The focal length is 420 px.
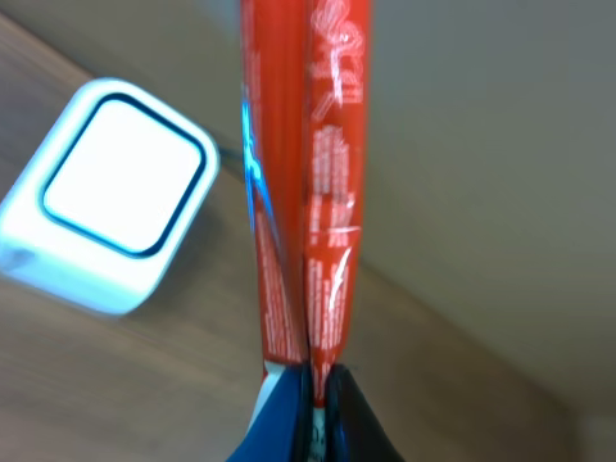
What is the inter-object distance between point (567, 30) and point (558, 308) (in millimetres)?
322

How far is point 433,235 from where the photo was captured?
38.8 centimetres

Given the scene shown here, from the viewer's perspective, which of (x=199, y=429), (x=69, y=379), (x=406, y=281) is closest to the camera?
(x=69, y=379)

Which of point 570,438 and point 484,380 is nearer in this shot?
point 484,380

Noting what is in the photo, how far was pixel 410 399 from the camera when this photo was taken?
446 mm

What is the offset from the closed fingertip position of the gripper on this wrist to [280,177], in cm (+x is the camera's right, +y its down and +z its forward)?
(-0.8, -4.5, -0.9)

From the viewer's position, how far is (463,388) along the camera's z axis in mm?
509

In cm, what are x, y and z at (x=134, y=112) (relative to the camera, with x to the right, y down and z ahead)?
(-10.5, -7.2, 25.3)

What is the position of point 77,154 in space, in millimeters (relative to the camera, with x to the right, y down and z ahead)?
(-130, -43, 238)

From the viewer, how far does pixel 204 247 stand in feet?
1.15

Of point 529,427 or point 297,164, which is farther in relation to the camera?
point 529,427

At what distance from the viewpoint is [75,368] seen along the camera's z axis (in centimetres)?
27.2

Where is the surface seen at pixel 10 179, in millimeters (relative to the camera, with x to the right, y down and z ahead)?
(-198, -35, 280)

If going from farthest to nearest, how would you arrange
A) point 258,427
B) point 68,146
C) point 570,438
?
1. point 570,438
2. point 68,146
3. point 258,427

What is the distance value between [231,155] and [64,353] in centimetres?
20.0

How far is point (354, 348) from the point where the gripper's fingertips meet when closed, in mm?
337

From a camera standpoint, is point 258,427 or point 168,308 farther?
point 168,308

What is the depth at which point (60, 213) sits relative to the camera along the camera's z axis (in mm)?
233

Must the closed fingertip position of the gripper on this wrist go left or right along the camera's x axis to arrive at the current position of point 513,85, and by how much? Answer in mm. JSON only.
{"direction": "right", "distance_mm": 119}

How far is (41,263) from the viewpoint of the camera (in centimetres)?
23.8

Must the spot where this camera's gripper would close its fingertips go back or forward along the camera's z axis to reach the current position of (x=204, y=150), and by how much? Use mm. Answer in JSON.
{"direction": "forward", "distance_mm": 180}

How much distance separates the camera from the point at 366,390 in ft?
1.35

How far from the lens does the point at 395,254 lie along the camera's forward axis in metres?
0.43

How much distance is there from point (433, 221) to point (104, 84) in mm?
275

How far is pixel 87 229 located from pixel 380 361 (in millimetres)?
313

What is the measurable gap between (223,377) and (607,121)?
317 mm

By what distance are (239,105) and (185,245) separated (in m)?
0.12
